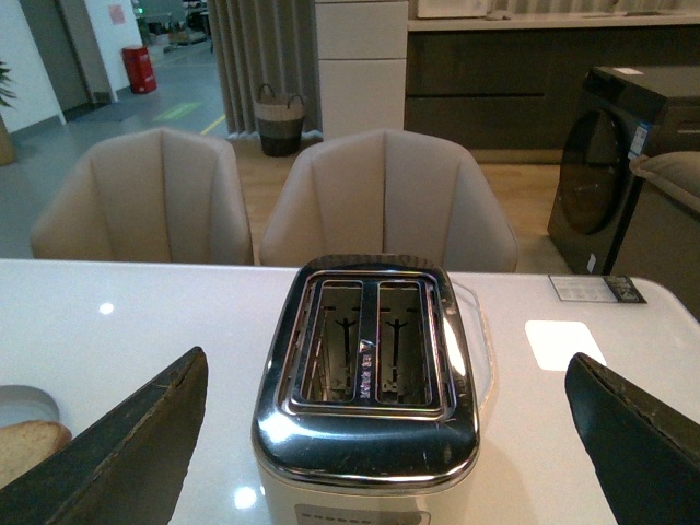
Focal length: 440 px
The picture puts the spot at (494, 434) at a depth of 49.3 cm.
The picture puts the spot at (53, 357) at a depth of 60.9 cm.
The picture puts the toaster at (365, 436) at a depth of 27.5 cm.
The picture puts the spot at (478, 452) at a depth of 27.5 cm.
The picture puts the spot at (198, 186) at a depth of 95.3 cm.
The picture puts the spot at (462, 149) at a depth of 89.7 cm.
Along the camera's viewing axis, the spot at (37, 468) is 6.3 cm out.
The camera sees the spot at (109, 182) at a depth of 96.3 cm.
